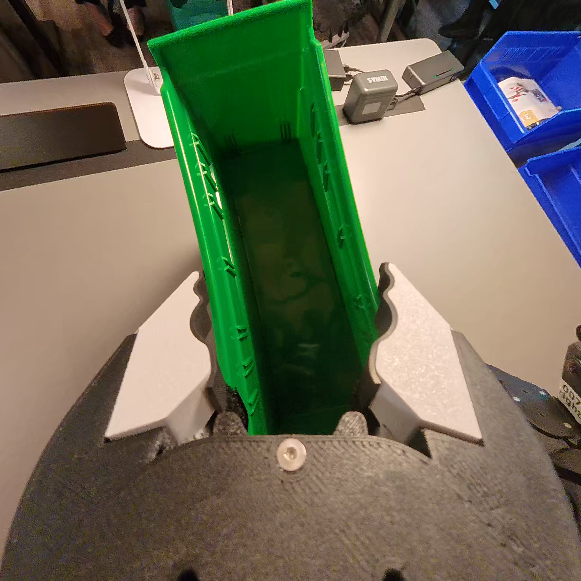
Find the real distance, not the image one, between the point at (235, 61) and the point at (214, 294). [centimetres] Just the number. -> 16.6
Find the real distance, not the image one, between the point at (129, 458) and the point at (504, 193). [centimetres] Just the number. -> 65.4
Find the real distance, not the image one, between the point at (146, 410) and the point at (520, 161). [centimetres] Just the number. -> 90.6
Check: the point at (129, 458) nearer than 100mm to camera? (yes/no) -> Yes
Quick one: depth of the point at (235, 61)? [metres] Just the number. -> 0.170
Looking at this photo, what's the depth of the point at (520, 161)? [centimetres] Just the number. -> 61.9
